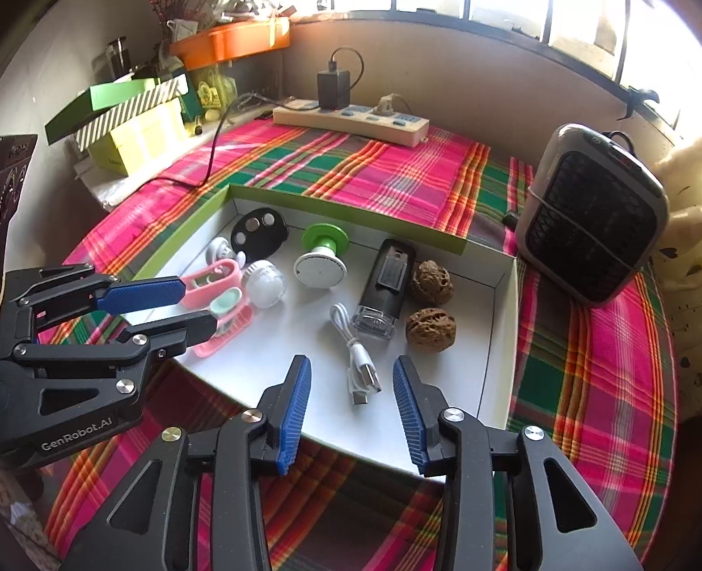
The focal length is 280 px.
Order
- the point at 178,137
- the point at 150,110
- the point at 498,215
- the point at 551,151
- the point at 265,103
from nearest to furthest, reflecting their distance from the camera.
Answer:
the point at 551,151
the point at 498,215
the point at 150,110
the point at 178,137
the point at 265,103

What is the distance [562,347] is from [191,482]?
0.767 feet

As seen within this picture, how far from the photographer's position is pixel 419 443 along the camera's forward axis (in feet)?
0.23

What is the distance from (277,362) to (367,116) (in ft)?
1.20

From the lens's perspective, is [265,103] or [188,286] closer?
[188,286]

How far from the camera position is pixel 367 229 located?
198 millimetres

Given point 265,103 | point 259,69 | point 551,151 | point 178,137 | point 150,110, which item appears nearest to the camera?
point 551,151

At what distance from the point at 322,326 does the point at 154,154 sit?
474 mm

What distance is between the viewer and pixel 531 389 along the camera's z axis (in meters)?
0.14

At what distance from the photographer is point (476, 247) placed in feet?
0.56

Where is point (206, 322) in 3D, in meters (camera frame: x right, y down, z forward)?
(-0.075, 0.019, 0.128)

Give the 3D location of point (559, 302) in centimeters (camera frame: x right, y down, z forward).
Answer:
(17.8, 1.3, 18.5)

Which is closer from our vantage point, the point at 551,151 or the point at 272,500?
the point at 272,500

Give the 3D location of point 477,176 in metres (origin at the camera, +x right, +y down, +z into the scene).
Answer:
(0.159, -0.137, 0.302)

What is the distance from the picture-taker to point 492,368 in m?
0.15

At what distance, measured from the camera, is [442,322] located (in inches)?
5.74

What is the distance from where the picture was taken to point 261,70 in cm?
43.7

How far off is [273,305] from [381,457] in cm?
11.7

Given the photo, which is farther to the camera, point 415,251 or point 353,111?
point 353,111

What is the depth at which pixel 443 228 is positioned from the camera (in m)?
0.23

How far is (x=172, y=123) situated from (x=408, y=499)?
606 millimetres

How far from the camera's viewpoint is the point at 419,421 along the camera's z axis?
0.08 metres

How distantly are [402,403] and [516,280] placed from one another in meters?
0.11
